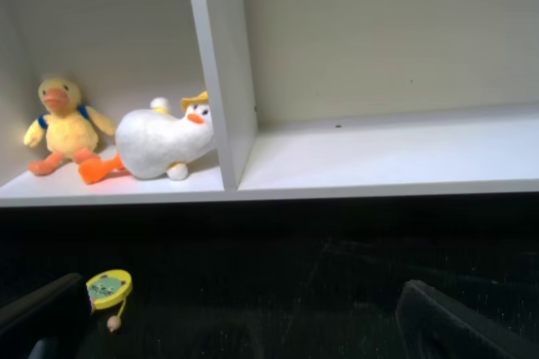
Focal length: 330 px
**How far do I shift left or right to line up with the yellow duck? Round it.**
23 cm to the left.

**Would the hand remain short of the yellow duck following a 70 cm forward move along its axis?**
No.

